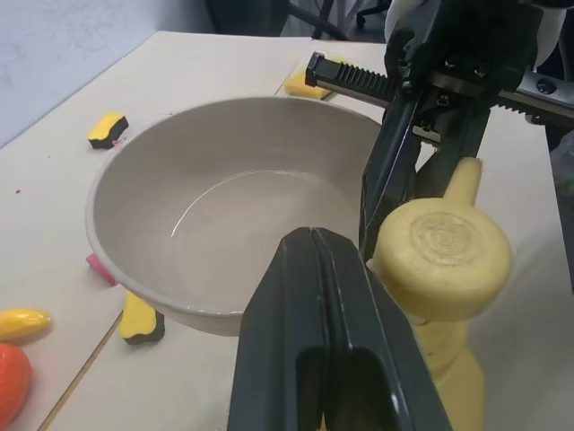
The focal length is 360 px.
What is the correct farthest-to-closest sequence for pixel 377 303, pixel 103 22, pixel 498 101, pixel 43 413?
pixel 103 22
pixel 43 413
pixel 498 101
pixel 377 303

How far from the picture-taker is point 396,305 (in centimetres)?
6.5

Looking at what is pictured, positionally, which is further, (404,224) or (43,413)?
(43,413)

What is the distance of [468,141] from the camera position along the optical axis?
0.431 feet

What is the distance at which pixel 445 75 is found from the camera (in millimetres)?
123

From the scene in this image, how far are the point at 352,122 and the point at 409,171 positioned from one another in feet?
0.21

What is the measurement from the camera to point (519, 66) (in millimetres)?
118

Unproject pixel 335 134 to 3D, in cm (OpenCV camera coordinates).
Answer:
(2.7, -4.4, 19.2)

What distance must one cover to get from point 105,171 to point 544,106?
0.543ft

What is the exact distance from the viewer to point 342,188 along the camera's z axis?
19.9 cm

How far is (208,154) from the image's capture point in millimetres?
194

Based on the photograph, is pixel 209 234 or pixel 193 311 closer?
pixel 193 311

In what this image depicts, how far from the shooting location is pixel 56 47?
68.3 centimetres

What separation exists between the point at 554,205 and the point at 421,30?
0.39 metres

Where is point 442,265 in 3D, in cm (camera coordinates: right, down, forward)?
(3.5, 1.1, 7.9)

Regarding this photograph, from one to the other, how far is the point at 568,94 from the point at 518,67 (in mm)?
18

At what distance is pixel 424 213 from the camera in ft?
0.31

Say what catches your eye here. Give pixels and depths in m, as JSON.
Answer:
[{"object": "bowl", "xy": [207, 225], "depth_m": 0.186}]
